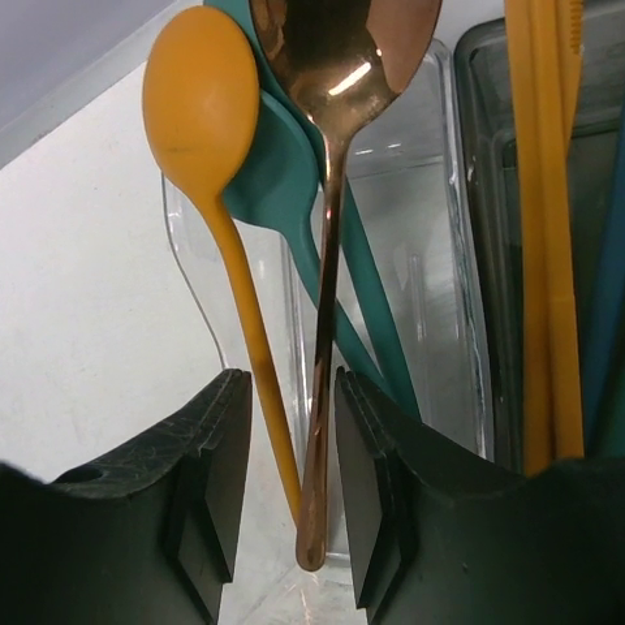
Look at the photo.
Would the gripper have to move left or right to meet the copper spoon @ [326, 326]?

My answer: right.

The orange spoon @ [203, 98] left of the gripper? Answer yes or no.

Yes

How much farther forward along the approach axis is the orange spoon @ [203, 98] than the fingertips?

Approx. 32 millimeters.

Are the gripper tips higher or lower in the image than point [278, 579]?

The gripper tips are higher in the image.

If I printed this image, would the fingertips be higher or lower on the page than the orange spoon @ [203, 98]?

In the image, the fingertips appear lower than the orange spoon @ [203, 98].

